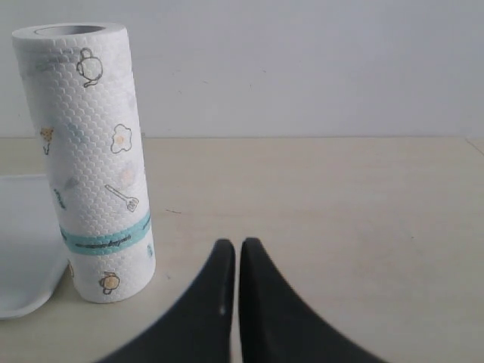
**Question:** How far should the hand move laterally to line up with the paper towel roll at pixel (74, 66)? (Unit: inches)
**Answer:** 4.5 to the left

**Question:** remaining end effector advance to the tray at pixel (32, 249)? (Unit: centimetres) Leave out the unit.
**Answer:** 27.5

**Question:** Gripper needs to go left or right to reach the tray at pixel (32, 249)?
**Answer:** left

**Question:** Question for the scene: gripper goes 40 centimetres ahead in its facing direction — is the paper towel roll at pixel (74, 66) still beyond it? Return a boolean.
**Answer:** false

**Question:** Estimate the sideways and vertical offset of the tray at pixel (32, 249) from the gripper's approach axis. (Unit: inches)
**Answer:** 9.3 to the left, 6.7 down

